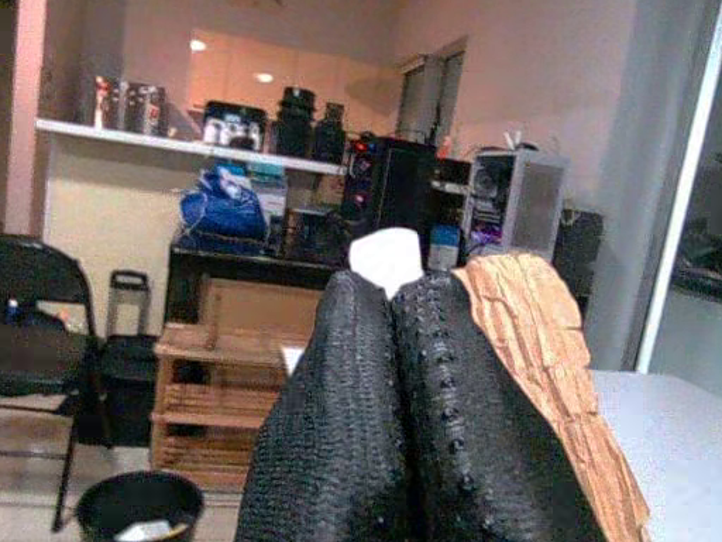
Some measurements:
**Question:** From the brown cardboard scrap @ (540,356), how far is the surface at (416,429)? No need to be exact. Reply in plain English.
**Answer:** Taking depth into account, the brown cardboard scrap @ (540,356) and the surface at (416,429) are 7 cm apart.

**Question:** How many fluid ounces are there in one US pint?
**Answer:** There are 16 US fluid ounces in one US pint.

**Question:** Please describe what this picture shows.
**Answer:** The picture shows an indoor room in which two textured black gripper fingers extend into view near a white object and a torn brown piece, with computer towers, a wooden rack, a folding chair and a black bin behind them.

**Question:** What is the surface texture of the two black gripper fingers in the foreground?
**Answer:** The black fingers have a rough, ridged texture with small raised bumps.

